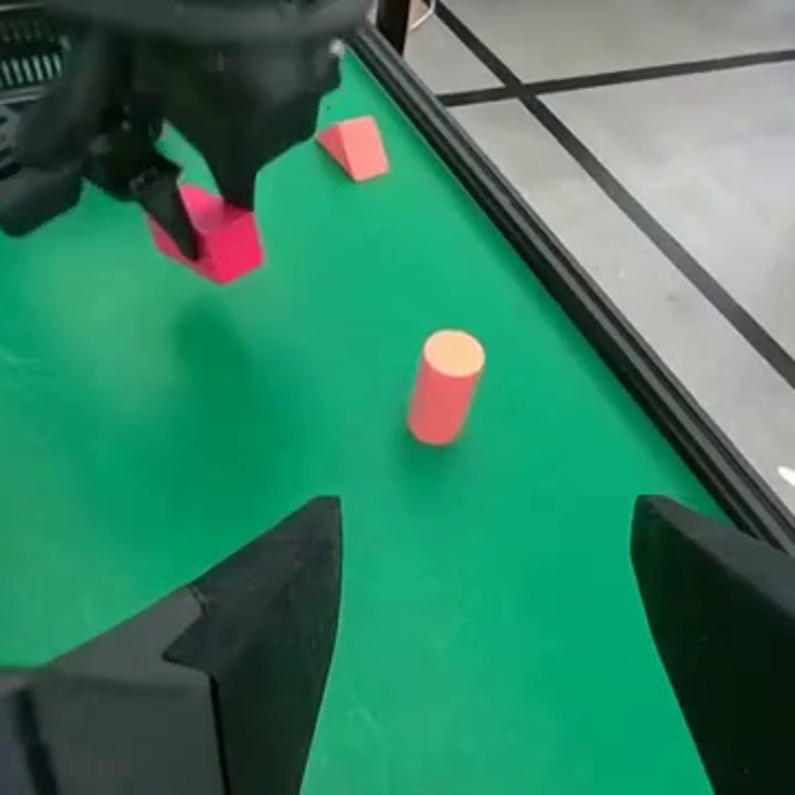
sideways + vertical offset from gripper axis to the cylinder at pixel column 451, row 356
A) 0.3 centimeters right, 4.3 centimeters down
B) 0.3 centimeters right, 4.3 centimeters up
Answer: A) 0.3 centimeters right, 4.3 centimeters down
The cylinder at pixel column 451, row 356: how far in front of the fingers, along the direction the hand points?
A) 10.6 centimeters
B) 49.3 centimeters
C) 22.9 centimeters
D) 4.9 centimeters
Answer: C) 22.9 centimeters
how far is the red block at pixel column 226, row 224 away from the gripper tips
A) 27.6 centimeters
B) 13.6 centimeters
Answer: A) 27.6 centimeters
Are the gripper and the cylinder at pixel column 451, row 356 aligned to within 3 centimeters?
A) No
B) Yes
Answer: A) No
